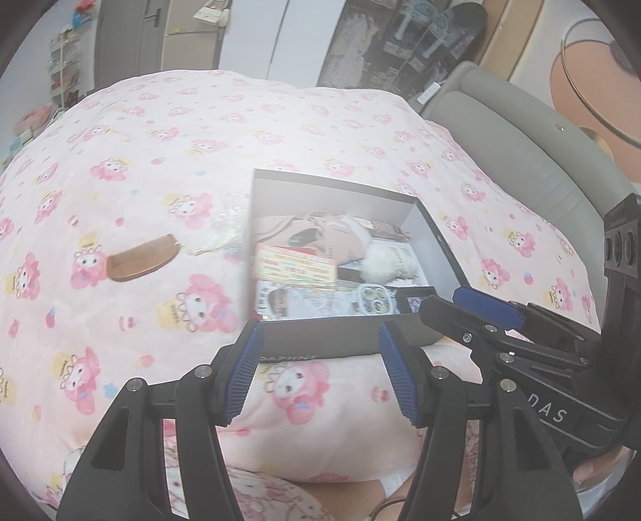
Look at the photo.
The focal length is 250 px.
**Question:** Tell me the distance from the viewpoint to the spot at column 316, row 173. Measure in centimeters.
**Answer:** About 53.6 cm.

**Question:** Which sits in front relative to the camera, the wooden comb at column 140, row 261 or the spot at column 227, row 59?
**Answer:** the wooden comb at column 140, row 261

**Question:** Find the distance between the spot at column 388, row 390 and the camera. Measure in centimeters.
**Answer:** It's roughly 26.5 cm from the lens.

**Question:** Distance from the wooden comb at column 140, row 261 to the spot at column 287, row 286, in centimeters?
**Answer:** Somewhere around 21.8 cm.

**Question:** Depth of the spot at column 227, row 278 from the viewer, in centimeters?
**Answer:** About 31.9 cm from the camera.

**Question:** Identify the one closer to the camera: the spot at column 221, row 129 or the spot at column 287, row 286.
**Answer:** The spot at column 287, row 286 is in front.

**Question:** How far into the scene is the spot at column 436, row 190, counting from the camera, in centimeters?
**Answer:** The spot at column 436, row 190 sits about 63.3 cm away.

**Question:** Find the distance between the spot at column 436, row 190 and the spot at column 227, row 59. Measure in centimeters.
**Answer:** I'd say 174.2 cm.

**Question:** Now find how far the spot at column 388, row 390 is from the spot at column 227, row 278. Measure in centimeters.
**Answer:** Approximately 25.4 cm.

